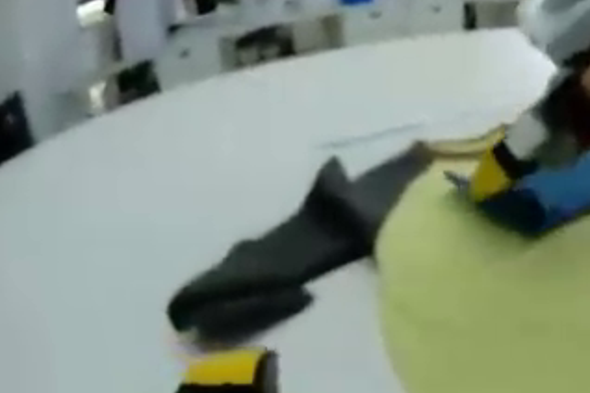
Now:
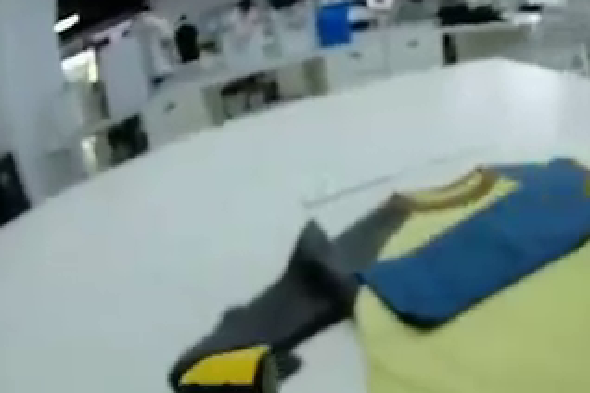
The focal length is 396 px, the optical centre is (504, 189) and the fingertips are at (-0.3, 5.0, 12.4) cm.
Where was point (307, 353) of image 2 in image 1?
[320, 289]
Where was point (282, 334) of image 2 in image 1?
[296, 268]
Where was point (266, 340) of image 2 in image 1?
[277, 274]
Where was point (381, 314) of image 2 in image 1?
[400, 256]
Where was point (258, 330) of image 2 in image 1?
[270, 264]
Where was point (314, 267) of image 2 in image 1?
[333, 205]
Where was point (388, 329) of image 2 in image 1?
[407, 271]
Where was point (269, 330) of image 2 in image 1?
[282, 264]
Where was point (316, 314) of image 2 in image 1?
[333, 250]
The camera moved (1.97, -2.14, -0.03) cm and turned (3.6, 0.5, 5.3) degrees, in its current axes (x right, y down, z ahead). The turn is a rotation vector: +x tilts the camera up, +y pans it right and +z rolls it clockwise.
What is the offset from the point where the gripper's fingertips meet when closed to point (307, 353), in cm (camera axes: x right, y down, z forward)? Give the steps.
Same point in image 1: (320, 289)
Lens distortion: too large to triangulate
Estimated depth ≈ 25.0 cm
Right of the camera ≈ -14.7 cm
Down from the camera ≈ 12.3 cm
From the fingertips = (right, down, depth) - fingertips = (-14.7, 12.3, 25.0) - (-0.3, 5.0, 12.4) = (-14.4, 7.3, 12.6) cm
Would closing now pinch that exact spot? no
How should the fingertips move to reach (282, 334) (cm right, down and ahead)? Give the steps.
Same point in image 1: (296, 268)
Lens distortion: too large to triangulate
Estimated depth ≈ 25.4 cm
Right of the camera ≈ -17.0 cm
Down from the camera ≈ 11.2 cm
From the fingertips = (right, down, depth) - fingertips = (-17.0, 11.2, 25.4) - (-0.3, 5.0, 12.4) = (-16.7, 6.2, 13.0) cm
Would closing now pinch that exact spot? no
